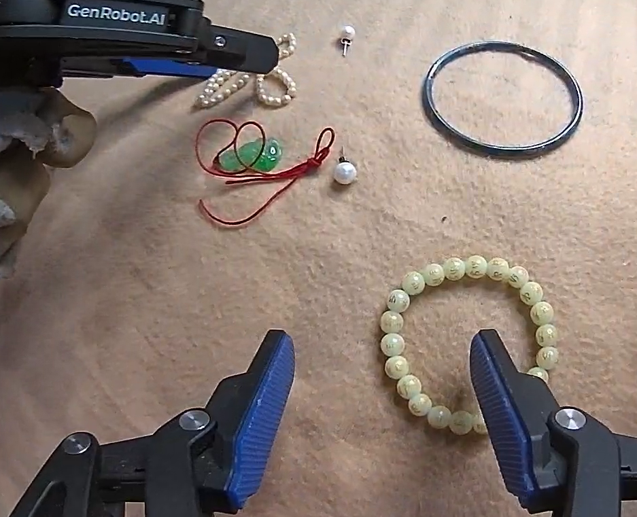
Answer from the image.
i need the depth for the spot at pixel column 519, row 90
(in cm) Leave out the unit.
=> 15.5
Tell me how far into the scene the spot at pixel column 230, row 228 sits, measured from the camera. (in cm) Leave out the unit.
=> 17.4
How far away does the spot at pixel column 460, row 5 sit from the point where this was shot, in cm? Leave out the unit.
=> 18.4
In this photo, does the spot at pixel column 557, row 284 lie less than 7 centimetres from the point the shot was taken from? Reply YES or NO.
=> NO.
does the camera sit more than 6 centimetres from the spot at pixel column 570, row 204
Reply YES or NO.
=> YES.
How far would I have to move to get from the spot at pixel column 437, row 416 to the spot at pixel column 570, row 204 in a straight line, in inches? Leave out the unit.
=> 3.5
